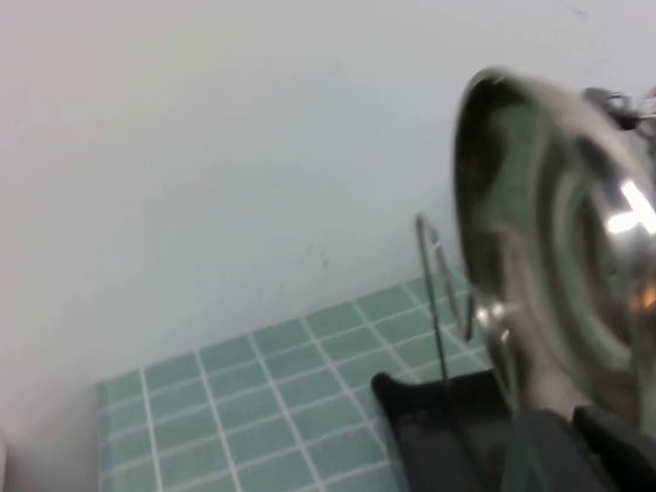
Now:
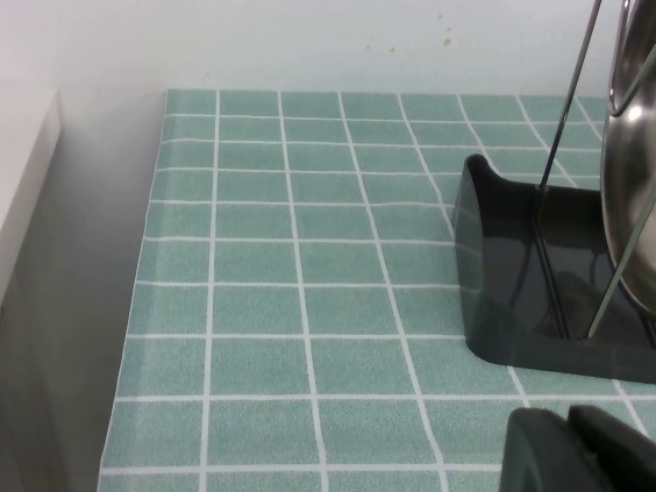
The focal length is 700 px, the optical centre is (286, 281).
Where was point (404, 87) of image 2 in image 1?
[305, 308]
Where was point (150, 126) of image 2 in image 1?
[88, 418]
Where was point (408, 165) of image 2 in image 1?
[328, 388]
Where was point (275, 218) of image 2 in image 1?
[220, 491]
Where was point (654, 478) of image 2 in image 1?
on the gripper
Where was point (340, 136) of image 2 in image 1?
[261, 378]
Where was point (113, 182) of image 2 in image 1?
[68, 479]
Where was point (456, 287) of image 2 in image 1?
out of view
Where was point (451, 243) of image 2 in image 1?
[386, 462]
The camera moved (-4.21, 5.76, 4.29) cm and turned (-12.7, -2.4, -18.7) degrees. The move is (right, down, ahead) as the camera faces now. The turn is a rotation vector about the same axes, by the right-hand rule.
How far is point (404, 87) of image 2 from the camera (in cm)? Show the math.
In image 1: (305, 308)
Lens distortion: small
With the camera's turn undone = (305, 308) rotated by (12.7, 2.4, 18.7) degrees = (350, 164)
Parallax in y = 164 - 87 = 77 px
Pixels from centre = 164 - 281 = -117 px
Depth = (focal length * move down - pixels from centre * move ahead) / parallax = (700 * 5.76 - (-117) * 4.29) / 77 = (4032 - (-501.93)) / 77 = 4533.93 / 77 = 58.9 cm
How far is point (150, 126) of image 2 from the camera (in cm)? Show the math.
In image 1: (88, 418)
Lens distortion: small
With the camera's turn undone = (88, 418) rotated by (12.7, 2.4, 18.7) degrees = (113, 199)
Parallax in y = 199 - 126 = 73 px
Pixels from centre = 199 - 281 = -82 px
Depth = (focal length * move down - pixels from centre * move ahead) / parallax = (700 * 5.76 - (-82) * 4.29) / 73 = (4032 - (-351.78)) / 73 = 4383.78 / 73 = 60.1 cm
